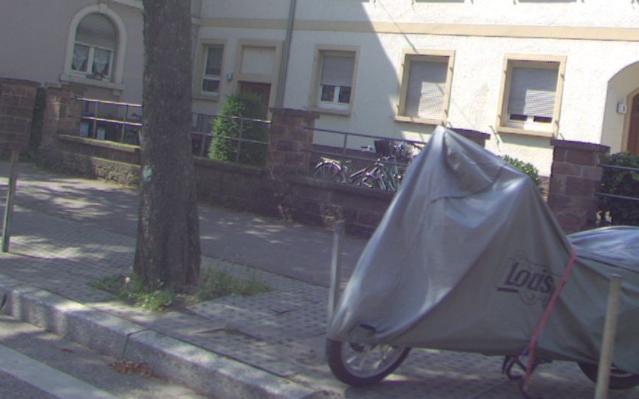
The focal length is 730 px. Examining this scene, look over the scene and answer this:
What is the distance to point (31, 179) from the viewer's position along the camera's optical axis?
1346cm

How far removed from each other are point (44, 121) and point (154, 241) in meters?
11.7

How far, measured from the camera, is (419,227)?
13.8ft

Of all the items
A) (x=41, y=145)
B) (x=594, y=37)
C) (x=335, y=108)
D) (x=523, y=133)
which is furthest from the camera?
(x=335, y=108)

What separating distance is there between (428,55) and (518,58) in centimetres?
241

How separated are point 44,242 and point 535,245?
219 inches

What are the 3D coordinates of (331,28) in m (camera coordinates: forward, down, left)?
(18.60, -4.19, -0.33)

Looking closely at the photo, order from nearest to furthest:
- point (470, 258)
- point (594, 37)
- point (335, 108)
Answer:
1. point (470, 258)
2. point (594, 37)
3. point (335, 108)

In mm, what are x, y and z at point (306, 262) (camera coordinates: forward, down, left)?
(7916, 640, 108)

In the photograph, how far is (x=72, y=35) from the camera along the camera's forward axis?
749 inches

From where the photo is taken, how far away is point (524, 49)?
593 inches

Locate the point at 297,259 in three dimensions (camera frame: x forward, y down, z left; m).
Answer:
(8.05, 0.62, 0.21)

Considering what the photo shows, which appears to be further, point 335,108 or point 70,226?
point 335,108

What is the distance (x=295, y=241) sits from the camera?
9.37m

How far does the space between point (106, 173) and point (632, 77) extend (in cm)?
1018

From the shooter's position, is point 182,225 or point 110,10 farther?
point 110,10

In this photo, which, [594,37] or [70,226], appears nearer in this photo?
[70,226]

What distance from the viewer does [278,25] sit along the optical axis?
19742 millimetres

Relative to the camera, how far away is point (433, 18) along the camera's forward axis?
654 inches

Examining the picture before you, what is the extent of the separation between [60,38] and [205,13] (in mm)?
4260

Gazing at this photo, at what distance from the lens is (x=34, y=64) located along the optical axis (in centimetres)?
1851

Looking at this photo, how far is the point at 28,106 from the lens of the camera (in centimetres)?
1642

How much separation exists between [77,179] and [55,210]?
14.2 ft
